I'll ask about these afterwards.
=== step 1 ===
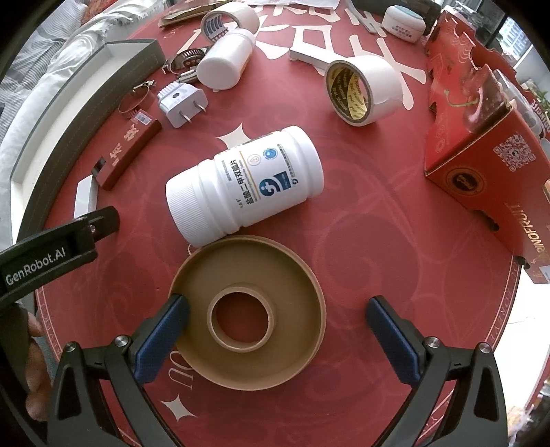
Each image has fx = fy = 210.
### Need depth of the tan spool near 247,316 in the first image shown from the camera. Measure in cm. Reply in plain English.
Roughly 11.0 cm.

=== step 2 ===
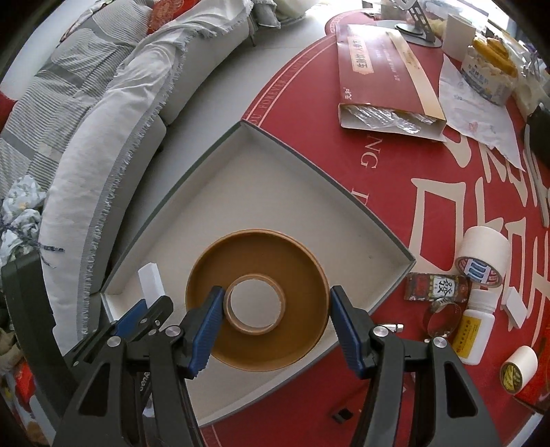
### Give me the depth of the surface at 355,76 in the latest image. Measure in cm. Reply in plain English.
I'd estimate 18.6 cm.

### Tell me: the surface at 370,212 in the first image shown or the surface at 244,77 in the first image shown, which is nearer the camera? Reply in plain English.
The nearer one is the surface at 370,212 in the first image shown.

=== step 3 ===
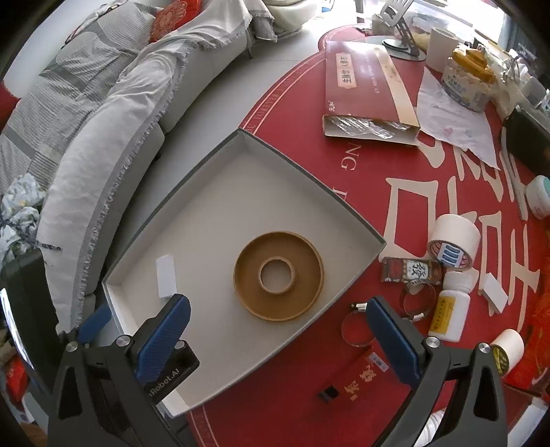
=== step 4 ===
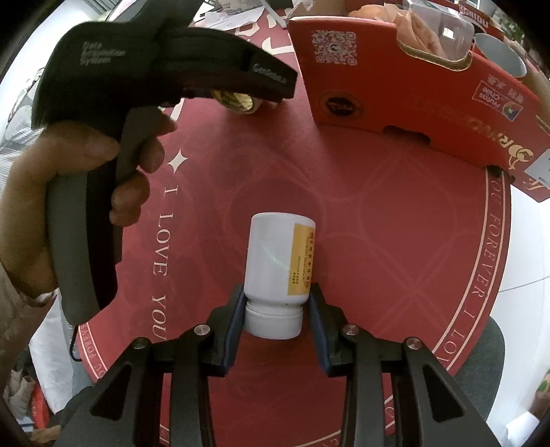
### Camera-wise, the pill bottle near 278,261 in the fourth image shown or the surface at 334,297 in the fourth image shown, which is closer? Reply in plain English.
The pill bottle near 278,261 in the fourth image shown is in front.

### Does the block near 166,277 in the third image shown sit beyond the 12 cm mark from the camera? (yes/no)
yes

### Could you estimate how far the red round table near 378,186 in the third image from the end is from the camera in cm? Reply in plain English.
17.5 cm, roughly.

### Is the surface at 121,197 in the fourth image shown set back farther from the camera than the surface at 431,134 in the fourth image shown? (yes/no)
no

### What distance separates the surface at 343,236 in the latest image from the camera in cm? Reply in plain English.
I'd estimate 12.9 cm.

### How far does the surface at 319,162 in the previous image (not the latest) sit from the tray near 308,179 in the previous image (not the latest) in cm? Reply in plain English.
Straight line: 5.0 cm.

